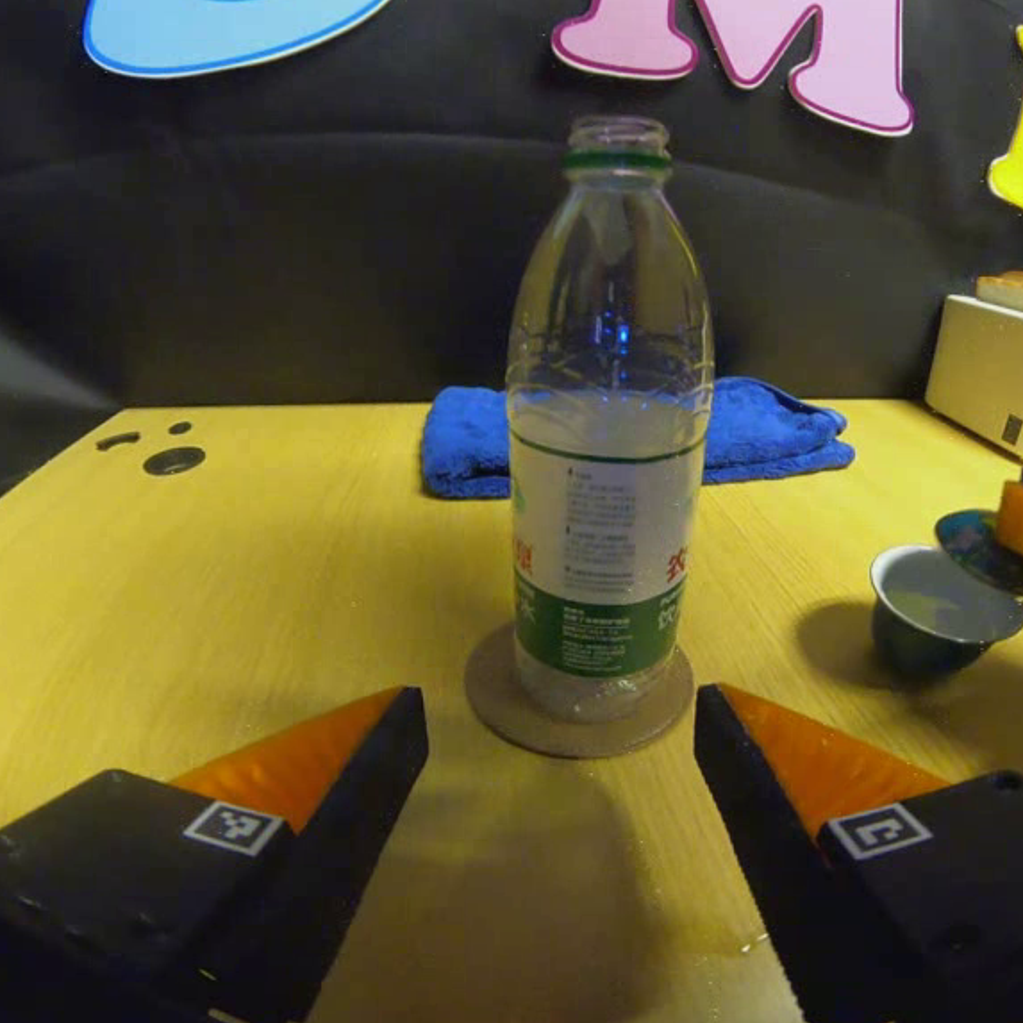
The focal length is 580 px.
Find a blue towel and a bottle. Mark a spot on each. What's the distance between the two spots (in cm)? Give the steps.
Blue towel: at (775, 440), depth ≈ 44.1 cm
Bottle: at (609, 382), depth ≈ 14.2 cm
Gap in the image plane ≈ 15.8 cm
Depth gap = 44.1 − 14.2 = 29.9 cm
Straight-line distance = √(gap in the image plane² + depth gap²) = √(15.8² + 29.9²) = 33.8 cm
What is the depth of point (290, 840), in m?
0.07
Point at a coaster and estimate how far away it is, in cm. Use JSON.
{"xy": [561, 740], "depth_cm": 18.4}
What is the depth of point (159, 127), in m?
0.30
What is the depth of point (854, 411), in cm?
59.5
